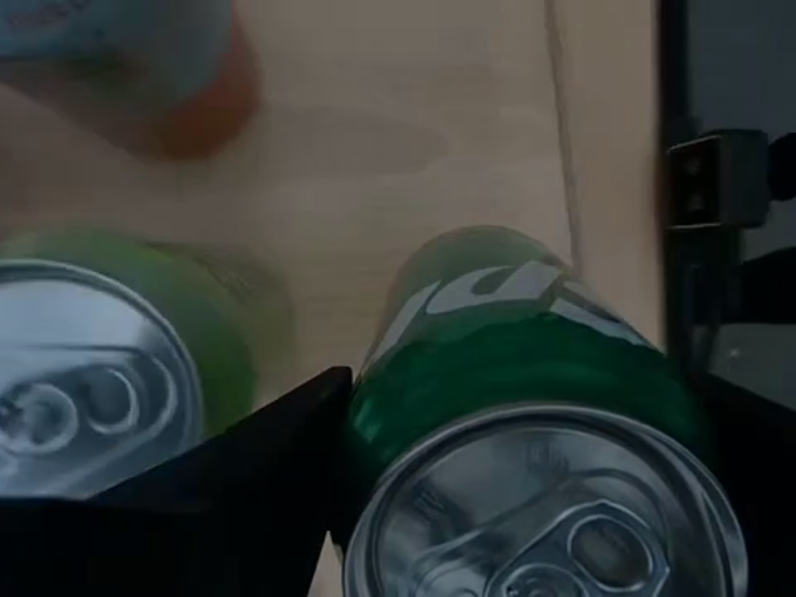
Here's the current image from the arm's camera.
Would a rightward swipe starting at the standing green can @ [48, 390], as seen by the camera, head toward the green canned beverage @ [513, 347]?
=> yes
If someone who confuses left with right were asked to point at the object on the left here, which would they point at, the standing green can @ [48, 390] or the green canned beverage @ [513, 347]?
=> the green canned beverage
